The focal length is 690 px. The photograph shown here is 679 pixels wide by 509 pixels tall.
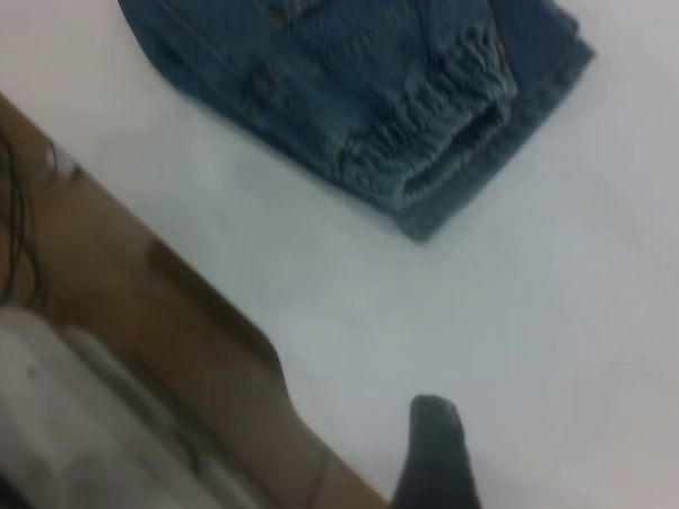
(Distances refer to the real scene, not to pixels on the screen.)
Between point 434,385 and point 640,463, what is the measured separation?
13.4 centimetres

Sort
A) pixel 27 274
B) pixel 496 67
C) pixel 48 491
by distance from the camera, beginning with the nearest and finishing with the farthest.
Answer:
pixel 496 67 < pixel 48 491 < pixel 27 274

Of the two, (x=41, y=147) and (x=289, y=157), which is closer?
(x=289, y=157)

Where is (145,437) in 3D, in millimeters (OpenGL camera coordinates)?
(-200, -189, -711)

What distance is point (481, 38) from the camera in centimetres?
42.9

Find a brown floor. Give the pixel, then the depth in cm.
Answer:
(129,309), 126.6 cm

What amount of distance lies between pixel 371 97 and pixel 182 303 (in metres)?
0.914

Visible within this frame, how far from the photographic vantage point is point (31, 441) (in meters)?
0.691

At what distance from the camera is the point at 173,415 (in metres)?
0.896

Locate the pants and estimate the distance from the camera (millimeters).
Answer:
(354, 84), 435 millimeters

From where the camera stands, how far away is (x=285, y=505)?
1202 millimetres

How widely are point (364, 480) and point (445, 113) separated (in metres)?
0.231

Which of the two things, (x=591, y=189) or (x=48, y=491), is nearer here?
(x=591, y=189)

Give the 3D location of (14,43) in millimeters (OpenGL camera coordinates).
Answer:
(-227, 148, -484)

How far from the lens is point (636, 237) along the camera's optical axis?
1.505ft

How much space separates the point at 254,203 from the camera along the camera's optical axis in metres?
0.462

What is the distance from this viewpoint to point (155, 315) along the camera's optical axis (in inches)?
49.77

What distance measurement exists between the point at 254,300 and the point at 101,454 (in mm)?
347

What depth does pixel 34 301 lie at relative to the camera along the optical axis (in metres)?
1.268
